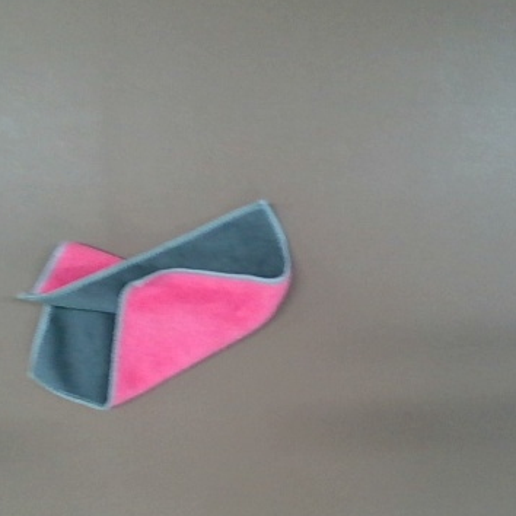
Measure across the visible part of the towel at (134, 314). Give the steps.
Real span ≈ 24.2 cm
Edge pixels: (35, 335), (289, 282)
Apparent span = √((289 − 35)² + (335 − 282)²) = 259 px
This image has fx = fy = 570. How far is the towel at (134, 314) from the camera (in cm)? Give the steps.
Distance from the camera = focal length × real span ÷ apparent span = 570 × 24.2 ÷ 259 = 53.3 cm
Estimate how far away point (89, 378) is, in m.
0.540
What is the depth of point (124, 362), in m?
0.527
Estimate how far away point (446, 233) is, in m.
0.511
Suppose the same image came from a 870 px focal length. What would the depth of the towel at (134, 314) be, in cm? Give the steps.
Distance from the camera = focal length × real span ÷ apparent span = 870 × 24.2 ÷ 259 = 81.3 cm
